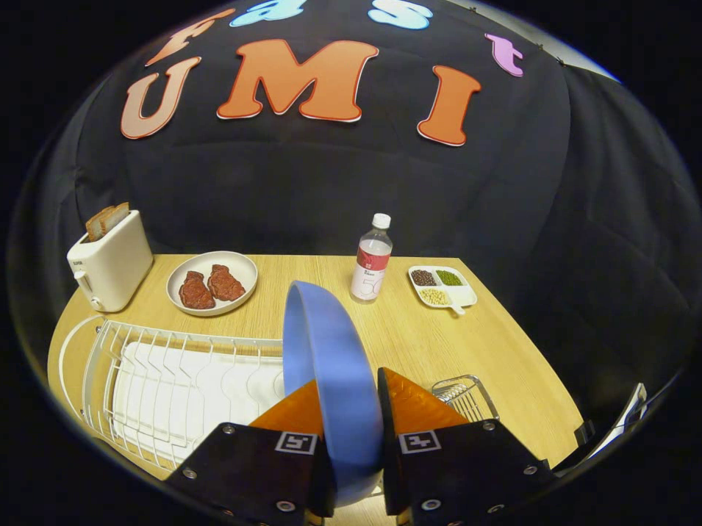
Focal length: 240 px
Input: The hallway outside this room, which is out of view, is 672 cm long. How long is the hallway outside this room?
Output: The hallway is 672 cm long.
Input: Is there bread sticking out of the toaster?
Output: Yes, there is
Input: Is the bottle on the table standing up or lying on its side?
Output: The bottle is standing upright.
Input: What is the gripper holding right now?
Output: A blue plate or shallow bowl
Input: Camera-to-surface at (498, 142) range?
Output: 52.4 centimetres
